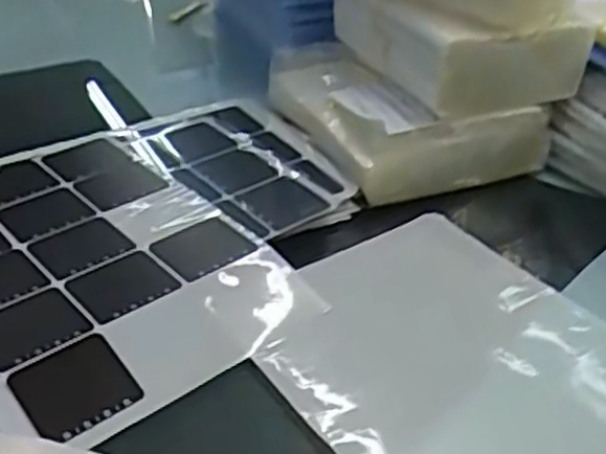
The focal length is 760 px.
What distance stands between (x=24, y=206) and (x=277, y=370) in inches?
8.68

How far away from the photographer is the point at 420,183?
1.838 ft

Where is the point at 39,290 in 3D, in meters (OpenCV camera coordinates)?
(-0.156, 0.037, 0.454)

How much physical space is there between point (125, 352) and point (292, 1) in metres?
0.440

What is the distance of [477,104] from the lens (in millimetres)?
543

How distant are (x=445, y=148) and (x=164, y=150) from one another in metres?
0.238

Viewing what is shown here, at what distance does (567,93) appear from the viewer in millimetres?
575

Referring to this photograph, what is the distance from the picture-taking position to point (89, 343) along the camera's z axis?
16.66 inches

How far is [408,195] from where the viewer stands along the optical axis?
0.563m

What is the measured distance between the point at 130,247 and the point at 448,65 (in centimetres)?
24.6

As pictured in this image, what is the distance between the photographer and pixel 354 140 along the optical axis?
21.80 inches

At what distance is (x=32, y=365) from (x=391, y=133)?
0.911 feet

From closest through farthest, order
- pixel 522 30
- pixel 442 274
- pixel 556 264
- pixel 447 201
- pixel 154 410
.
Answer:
1. pixel 154 410
2. pixel 442 274
3. pixel 522 30
4. pixel 447 201
5. pixel 556 264

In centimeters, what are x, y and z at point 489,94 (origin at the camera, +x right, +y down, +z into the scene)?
(13.2, -9.4, 54.2)

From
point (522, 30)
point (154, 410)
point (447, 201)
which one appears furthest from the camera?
point (447, 201)

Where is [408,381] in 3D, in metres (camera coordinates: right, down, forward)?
(0.058, 0.085, 0.419)

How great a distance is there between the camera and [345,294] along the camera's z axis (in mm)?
478

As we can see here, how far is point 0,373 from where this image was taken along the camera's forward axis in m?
0.398

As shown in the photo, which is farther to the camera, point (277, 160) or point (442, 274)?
point (277, 160)

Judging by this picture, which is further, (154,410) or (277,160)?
(277,160)

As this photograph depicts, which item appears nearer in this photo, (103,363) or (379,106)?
(103,363)

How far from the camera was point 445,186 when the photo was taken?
1.884 ft

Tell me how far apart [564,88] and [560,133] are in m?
0.040
